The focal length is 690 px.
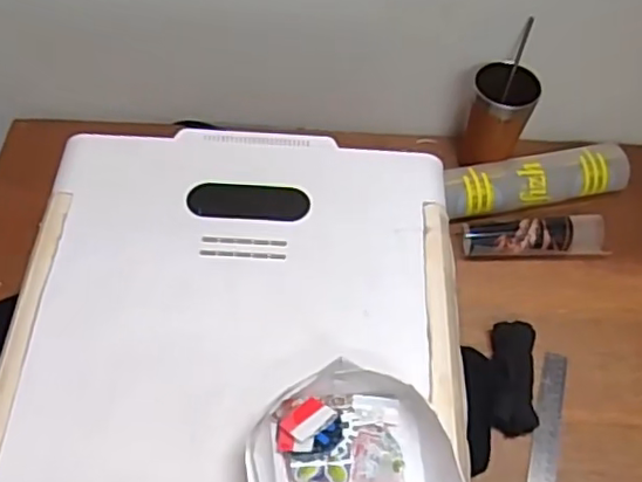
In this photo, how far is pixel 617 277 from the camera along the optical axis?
88.8 cm

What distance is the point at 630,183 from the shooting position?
93.9 cm

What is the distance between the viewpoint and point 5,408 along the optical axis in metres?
0.574

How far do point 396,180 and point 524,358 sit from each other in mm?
255

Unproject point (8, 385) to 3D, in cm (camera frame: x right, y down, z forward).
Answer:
(-26.6, 12.3, 58.5)

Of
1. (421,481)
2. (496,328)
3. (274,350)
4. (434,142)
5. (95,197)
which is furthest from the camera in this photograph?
(434,142)

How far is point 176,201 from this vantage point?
2.280 ft

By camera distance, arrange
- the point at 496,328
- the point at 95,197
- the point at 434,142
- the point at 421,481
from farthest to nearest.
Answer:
the point at 434,142, the point at 496,328, the point at 95,197, the point at 421,481

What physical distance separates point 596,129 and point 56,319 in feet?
2.921

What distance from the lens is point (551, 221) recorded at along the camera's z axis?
0.867m

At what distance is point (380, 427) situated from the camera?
22.43 inches

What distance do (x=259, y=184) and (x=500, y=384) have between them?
339 mm

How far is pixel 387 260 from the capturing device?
0.666 metres

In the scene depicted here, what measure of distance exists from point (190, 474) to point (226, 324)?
135mm

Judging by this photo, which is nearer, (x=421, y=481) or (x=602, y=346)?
(x=421, y=481)

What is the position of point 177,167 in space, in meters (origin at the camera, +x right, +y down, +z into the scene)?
(-0.149, -0.076, 0.713)

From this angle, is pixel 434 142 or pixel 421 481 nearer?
pixel 421 481

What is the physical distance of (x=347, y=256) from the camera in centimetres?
66.8

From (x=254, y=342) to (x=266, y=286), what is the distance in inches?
2.28

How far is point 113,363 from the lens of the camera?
603mm

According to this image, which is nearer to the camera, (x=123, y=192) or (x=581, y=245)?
(x=123, y=192)

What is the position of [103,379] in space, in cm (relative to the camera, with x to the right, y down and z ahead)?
(-18.8, 12.0, 59.5)

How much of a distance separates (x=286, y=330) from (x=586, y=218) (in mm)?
448
